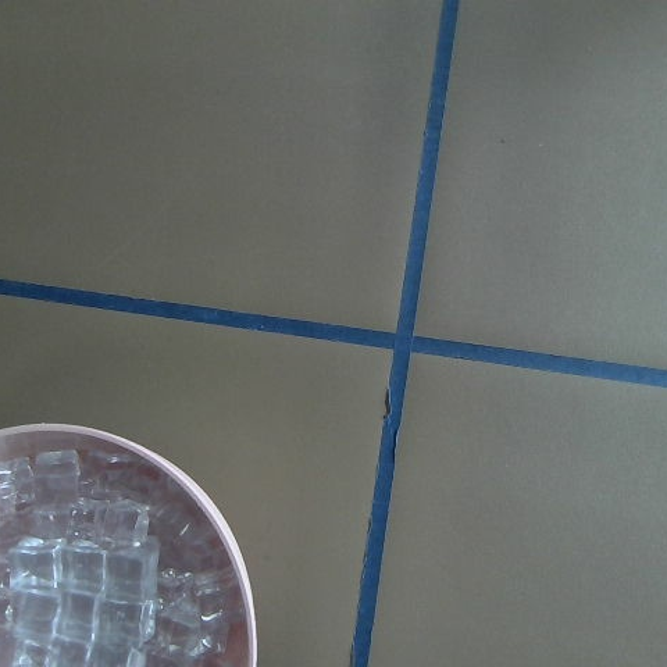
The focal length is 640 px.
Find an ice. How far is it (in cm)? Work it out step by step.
Pixel: (57, 468)
Endpoints: (55, 452), (58, 502)
Size in the image = sqrt((58 - 55)^2 + (502 - 452)^2) = 50 px
Physical size: about 2.7 cm
Depth = focal length * physical size / size in the image = 640 * 2.7 / 50 = 34.6 cm
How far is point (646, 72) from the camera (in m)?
0.395
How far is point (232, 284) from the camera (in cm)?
40.6
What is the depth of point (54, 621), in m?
0.336
